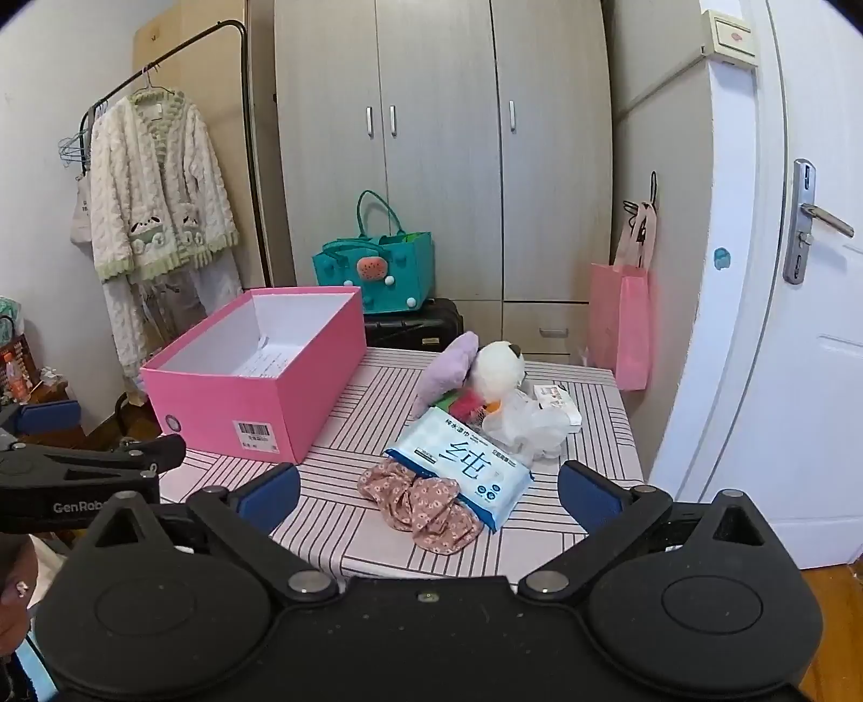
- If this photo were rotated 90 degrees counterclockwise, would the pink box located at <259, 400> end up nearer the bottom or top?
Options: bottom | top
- bottom
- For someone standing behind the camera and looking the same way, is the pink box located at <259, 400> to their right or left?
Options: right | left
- left
